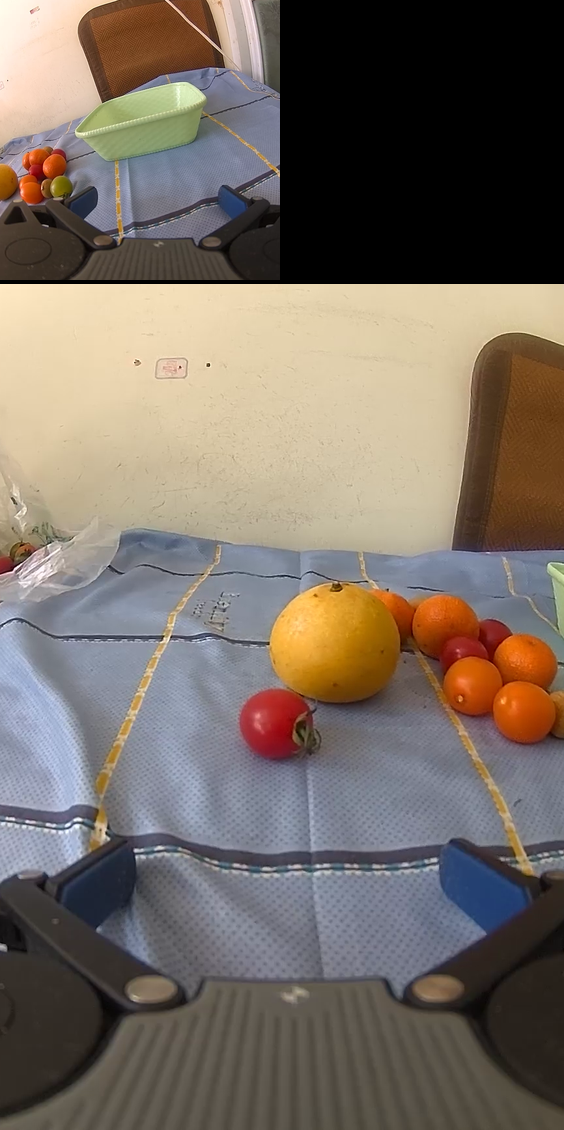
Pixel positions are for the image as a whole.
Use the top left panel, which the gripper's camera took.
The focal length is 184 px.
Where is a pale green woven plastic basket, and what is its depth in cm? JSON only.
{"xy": [147, 136], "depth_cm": 21.7}
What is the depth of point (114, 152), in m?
0.23
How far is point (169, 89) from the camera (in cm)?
34.1
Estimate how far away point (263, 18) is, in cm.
32.3
